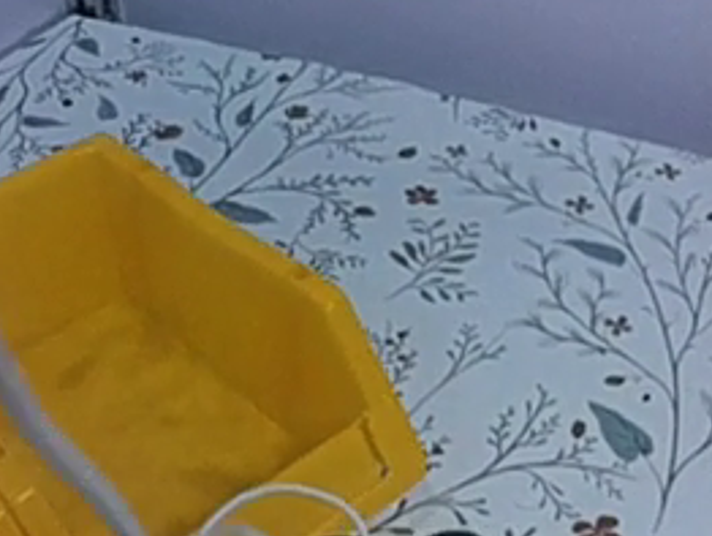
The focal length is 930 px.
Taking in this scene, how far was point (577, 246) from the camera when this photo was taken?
427 millimetres

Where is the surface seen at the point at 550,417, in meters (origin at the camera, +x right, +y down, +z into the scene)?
(0.074, 0.058, 0.348)

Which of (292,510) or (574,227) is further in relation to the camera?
(574,227)

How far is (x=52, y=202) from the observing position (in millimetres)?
348

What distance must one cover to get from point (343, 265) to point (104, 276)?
0.352 ft

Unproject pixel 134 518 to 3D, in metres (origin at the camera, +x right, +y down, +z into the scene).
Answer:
(-0.074, 0.084, 0.297)

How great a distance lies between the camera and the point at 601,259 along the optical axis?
0.420m

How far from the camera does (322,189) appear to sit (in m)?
0.464

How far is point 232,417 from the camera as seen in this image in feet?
1.134

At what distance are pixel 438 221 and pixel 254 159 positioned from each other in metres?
0.109

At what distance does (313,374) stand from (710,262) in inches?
8.42

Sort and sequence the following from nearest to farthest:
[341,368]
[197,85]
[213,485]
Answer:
1. [341,368]
2. [213,485]
3. [197,85]

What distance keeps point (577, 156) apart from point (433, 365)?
0.174 m

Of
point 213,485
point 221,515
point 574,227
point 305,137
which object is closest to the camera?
point 221,515

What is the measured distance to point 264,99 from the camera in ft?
1.753

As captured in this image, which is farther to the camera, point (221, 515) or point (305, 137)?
point (305, 137)

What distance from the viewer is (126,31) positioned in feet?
1.995

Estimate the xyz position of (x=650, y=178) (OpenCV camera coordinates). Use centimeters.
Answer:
(15.6, -4.6, 47.1)

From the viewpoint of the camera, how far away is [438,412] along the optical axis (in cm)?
35.1

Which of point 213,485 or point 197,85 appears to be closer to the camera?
point 213,485

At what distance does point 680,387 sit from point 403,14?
327 mm

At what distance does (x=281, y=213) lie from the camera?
449 mm

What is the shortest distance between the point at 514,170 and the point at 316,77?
14.6cm
